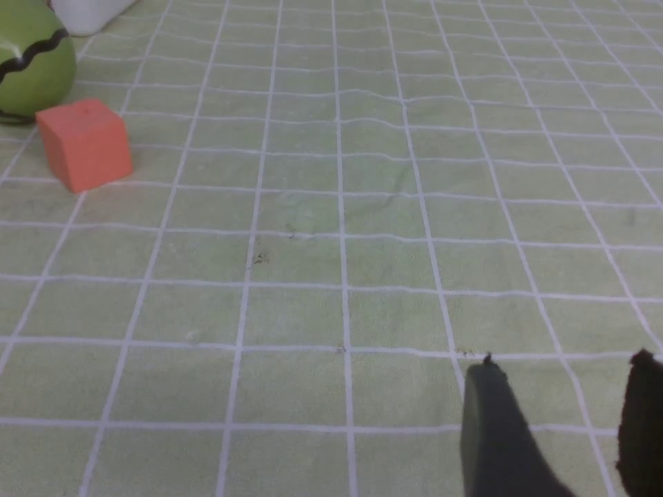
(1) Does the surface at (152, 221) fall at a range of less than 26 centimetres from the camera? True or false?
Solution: False.
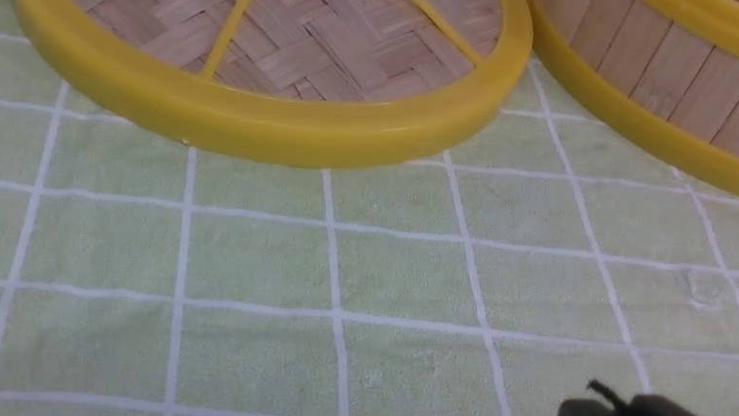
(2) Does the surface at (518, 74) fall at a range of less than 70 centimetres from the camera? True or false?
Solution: True.
